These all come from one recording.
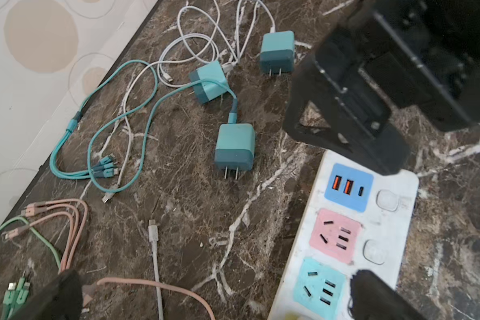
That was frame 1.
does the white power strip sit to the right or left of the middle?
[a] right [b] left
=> [a]
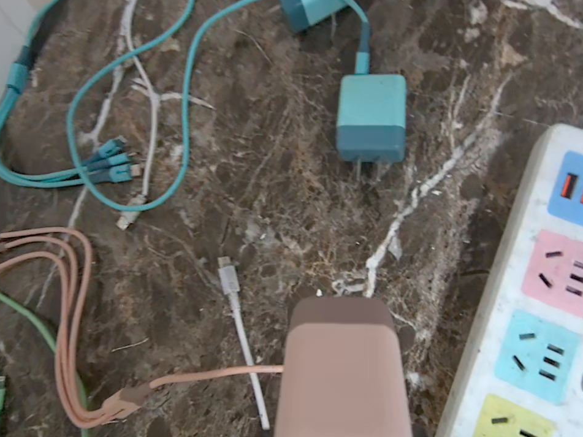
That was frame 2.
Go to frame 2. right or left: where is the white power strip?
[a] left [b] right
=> [b]
